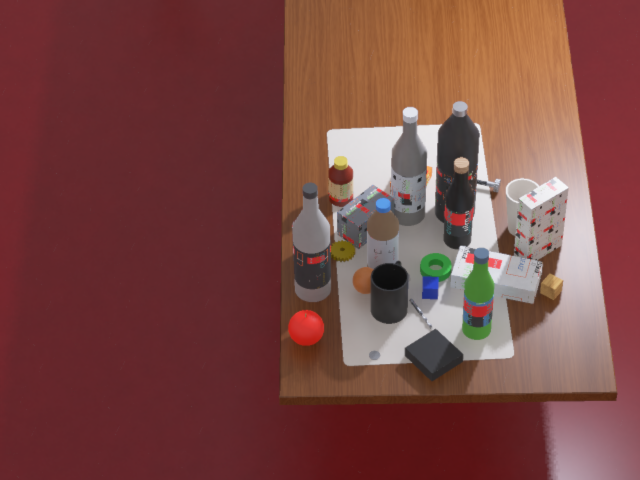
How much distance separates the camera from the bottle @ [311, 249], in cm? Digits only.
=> 387
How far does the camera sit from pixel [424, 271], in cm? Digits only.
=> 402
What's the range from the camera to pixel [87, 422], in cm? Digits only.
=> 456
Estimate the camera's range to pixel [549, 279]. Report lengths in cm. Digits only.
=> 398
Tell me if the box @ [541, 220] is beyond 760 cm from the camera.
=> no
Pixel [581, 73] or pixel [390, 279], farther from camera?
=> pixel [581, 73]
